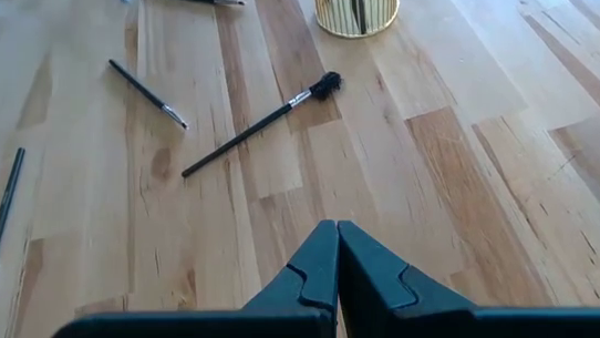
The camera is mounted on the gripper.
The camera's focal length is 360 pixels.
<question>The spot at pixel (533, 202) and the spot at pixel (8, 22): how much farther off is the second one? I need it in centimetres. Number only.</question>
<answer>22.2</answer>
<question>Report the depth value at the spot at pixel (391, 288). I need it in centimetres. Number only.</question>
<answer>6.5</answer>
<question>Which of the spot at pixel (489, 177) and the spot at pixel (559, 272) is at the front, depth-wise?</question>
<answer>spot at pixel (559, 272)</answer>
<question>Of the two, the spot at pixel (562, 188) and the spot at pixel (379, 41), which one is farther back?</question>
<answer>spot at pixel (379, 41)</answer>
